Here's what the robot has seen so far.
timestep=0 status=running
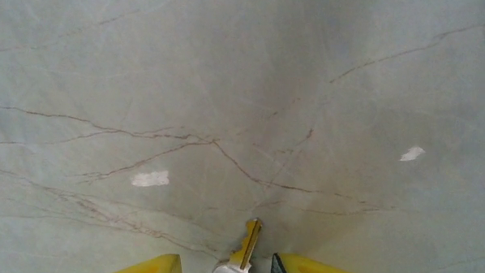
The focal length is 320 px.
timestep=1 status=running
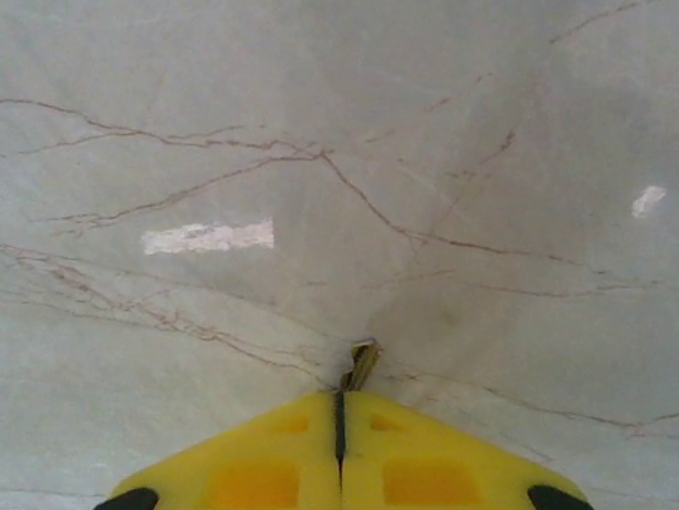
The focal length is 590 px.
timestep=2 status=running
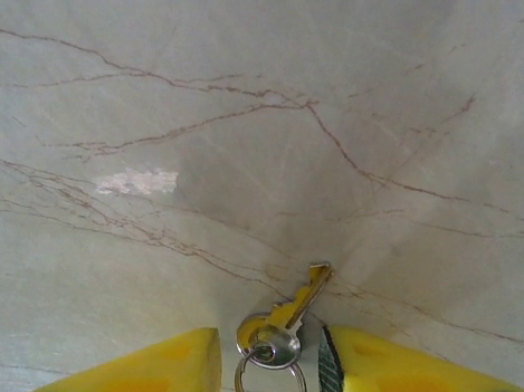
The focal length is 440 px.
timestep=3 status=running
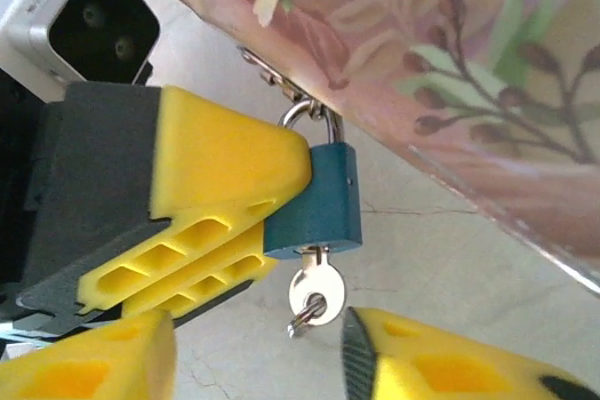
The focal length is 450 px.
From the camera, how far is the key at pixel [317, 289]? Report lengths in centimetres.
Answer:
It's 10.8 centimeters away.
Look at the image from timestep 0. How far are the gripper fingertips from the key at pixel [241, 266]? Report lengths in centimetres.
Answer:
Something like 0.5 centimeters.
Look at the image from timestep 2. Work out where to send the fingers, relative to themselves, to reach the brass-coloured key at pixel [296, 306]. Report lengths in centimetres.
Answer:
It needs 0.5 centimeters right, 1.2 centimeters up and 0.0 centimeters back.
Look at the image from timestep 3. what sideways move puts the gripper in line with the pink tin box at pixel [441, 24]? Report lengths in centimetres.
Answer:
Roughly 2.5 centimeters right for the pink tin box at pixel [441, 24].
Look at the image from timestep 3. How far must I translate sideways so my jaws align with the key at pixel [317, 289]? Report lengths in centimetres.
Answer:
Close to 1.4 centimeters right.
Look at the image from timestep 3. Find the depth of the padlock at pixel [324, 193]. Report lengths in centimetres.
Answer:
The depth is 10.8 centimeters.
